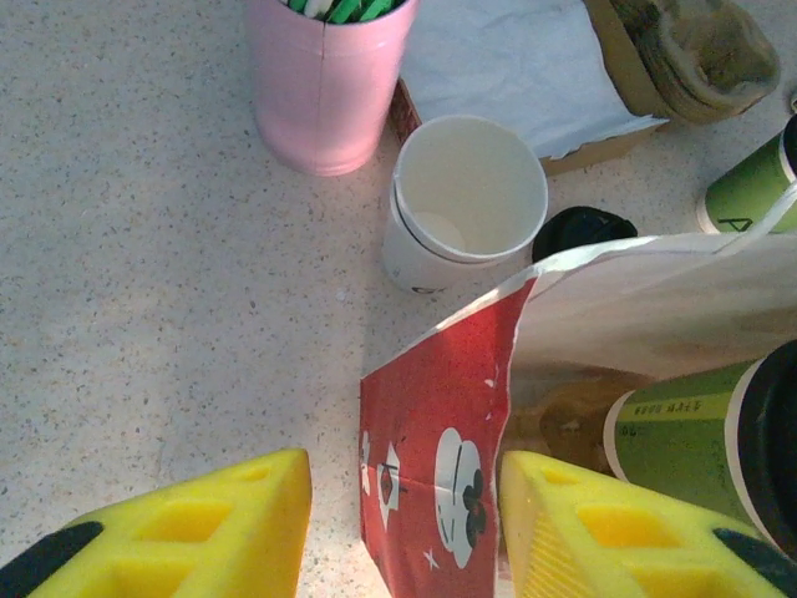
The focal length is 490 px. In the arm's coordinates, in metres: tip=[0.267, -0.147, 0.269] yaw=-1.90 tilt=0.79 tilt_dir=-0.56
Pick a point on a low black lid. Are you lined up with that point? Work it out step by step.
Low black lid: at (767, 417)
Spot straight below the gripper: (322, 454)
Error right in the picture ~ 0.140 m
Error up in the picture ~ 0.015 m
Picture right, in the arm's axes = (cos(yaw), sin(yaw)) = (cos(-1.90), sin(-1.90)) = (-0.323, -0.946)
Picture up, in the arm's axes = (-sin(yaw), cos(yaw)) = (0.946, -0.323)
Move = error right * picture right + error up * picture up = 0.140 * (-0.323, -0.946) + 0.015 * (0.946, -0.323) = (-0.031, -0.137) m
New position = tip + move = (0.267, -0.147) + (-0.031, -0.137) = (0.236, -0.284) m
Length of the move = sqrt((-0.031)**2 + (-0.137)**2) = 0.140 m
Lined up (within 0.02 m)? 0.140 >= 0.02, so no
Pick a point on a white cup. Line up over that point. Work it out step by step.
White cup: at (468, 189)
Spot straight below the gripper: (322, 454)
Error right in the picture ~ 0.085 m
Error up in the picture ~ 0.170 m
Picture right, in the arm's axes = (cos(yaw), sin(yaw)) = (cos(-1.90), sin(-1.90)) = (-0.323, -0.946)
Picture up, in the arm's axes = (-sin(yaw), cos(yaw)) = (0.946, -0.323)
Move = error right * picture right + error up * picture up = 0.085 * (-0.323, -0.946) + 0.170 * (0.946, -0.323) = (0.133, -0.135) m
New position = tip + move = (0.267, -0.147) + (0.133, -0.135) = (0.400, -0.282) m
Length of the move = sqrt(0.133**2 + (-0.135)**2) = 0.190 m
Lined up before moving (within 0.02 m)? 0.190 >= 0.02, so no
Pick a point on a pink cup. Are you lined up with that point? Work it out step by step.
Pink cup: at (325, 77)
Spot straight below the gripper: (322, 454)
Error right in the picture ~ -0.015 m
Error up in the picture ~ 0.208 m
Picture right, in the arm's axes = (cos(yaw), sin(yaw)) = (cos(-1.90), sin(-1.90)) = (-0.323, -0.946)
Picture up, in the arm's axes = (-sin(yaw), cos(yaw)) = (0.946, -0.323)
Move = error right * picture right + error up * picture up = -0.015 * (-0.323, -0.946) + 0.208 * (0.946, -0.323) = (0.202, -0.053) m
New position = tip + move = (0.267, -0.147) + (0.202, -0.053) = (0.469, -0.200) m
Length of the move = sqrt(0.202**2 + (-0.053)**2) = 0.209 m
Lined up (within 0.02 m)? 0.209 >= 0.02, so no
